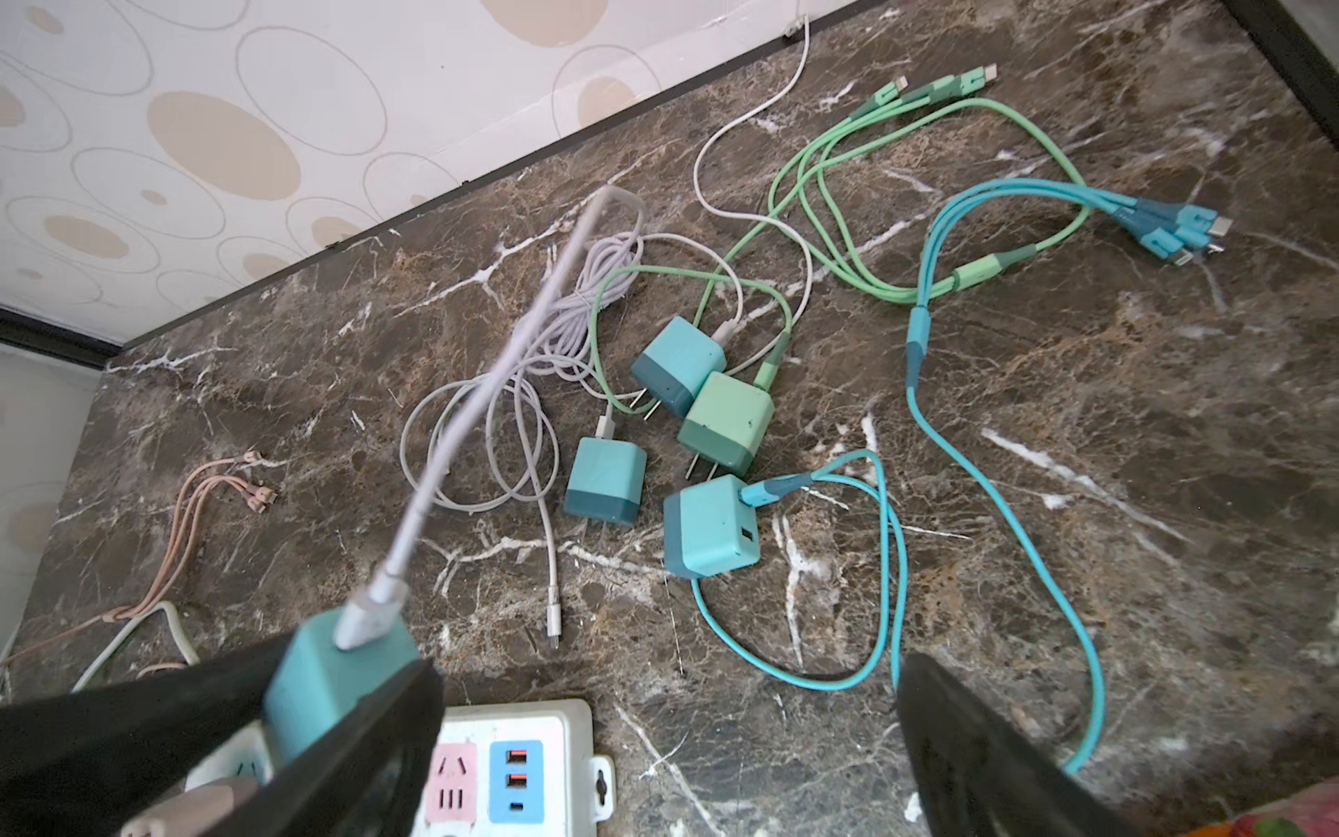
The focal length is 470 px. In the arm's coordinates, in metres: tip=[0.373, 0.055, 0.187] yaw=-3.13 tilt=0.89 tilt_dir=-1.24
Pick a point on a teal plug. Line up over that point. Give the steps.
Teal plug: pixel (607, 478)
Where the gripper would land: (782, 635)
Error right in the image ≈ -0.091 m
Error up in the image ≈ 0.080 m
Image right, in the arm's axes = (cos(yaw), sin(yaw)) = (cos(-3.13), sin(-3.13)) = (-1.000, -0.012)
Image up, in the arm's axes = (-sin(yaw), cos(yaw)) = (0.012, -1.000)
Move = error right × image right + error up × image up = -0.091 × (-1.000, -0.012) + 0.080 × (0.012, -1.000) = (0.092, -0.079) m
New position = tip + move = (0.373, 0.055) + (0.092, -0.079) = (0.465, -0.024) m
Distance to move = √(0.092² + (-0.079)²) = 0.121 m
Lined up to begin with (within 0.02 m)? 0.121 ≥ 0.02, so no
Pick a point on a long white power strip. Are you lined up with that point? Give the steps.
Long white power strip: pixel (518, 774)
Where the gripper would land: (782, 635)
Error right in the image ≈ -0.137 m
Error up in the image ≈ -0.063 m
Image right, in the arm's axes = (cos(yaw), sin(yaw)) = (cos(-3.13), sin(-3.13)) = (-1.000, -0.012)
Image up, in the arm's axes = (-sin(yaw), cos(yaw)) = (0.012, -1.000)
Move = error right × image right + error up × image up = -0.137 × (-1.000, -0.012) + (-0.063) × (0.012, -1.000) = (0.136, 0.065) m
New position = tip + move = (0.373, 0.055) + (0.136, 0.065) = (0.509, 0.120) m
Distance to move = √(0.136² + 0.065²) = 0.151 m
Lined up (within 0.02 m)? 0.151 ≥ 0.02, so no
